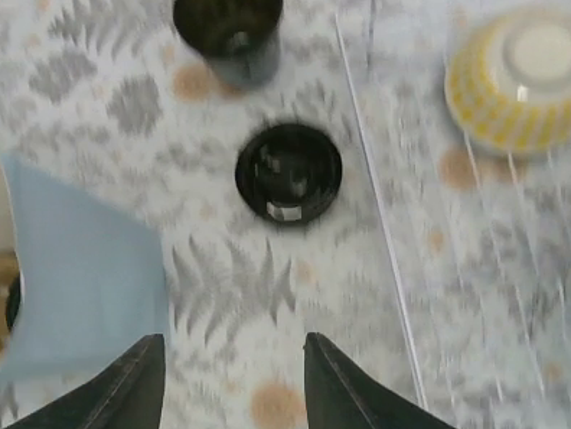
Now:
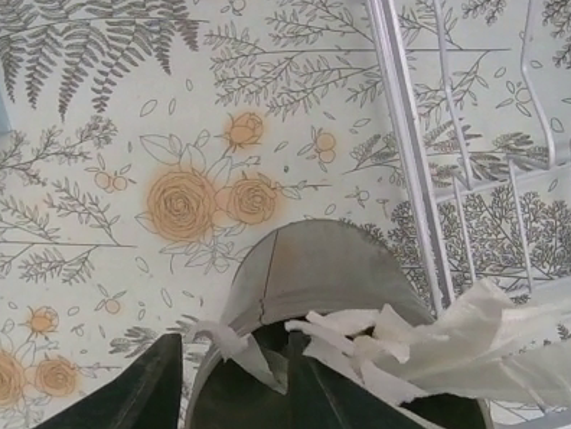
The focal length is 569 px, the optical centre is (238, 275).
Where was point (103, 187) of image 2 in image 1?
[224, 389]
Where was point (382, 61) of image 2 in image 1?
[408, 330]
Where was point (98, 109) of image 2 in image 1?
[229, 340]
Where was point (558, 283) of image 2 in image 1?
out of view
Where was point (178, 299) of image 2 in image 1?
out of view
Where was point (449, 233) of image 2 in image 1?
out of view
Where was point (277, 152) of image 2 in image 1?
hidden
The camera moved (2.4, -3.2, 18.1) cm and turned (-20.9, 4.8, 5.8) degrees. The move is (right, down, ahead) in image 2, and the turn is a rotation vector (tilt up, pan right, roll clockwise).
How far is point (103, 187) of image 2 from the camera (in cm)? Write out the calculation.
Same point in image 1: (224, 389)
Lens distortion: small
Corrected for the turn = (224, 389) rotated by (20.9, -4.8, -5.8) degrees = (177, 183)
Parallax in x = 177 - 103 = 74 px
Pixels from centre = 177 - 238 = -61 px
Depth = (focal length * move right - pixels from centre * move ahead) / parallax = (569 * 2.4 - (-61) * 18.1) / 74 = (1365.6 - (-1104.1)) / 74 = 2469.7 / 74 = 33.4 cm
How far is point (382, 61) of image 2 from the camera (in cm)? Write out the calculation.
Same point in image 1: (408, 330)
Lens distortion: small
Corrected for the turn = (408, 330) rotated by (20.9, -4.8, -5.8) degrees = (356, 104)
Parallax in y = 104 - 61 = 43 px
Pixels from centre = 104 - 275 = -171 px
Depth = (focal length * move down - pixels from centre * move ahead) / parallax = (569 * (-3.2) - (-171) * 18.1) / 43 = (-1820.8 - (-3095.1)) / 43 = 1274.3 / 43 = 29.6 cm
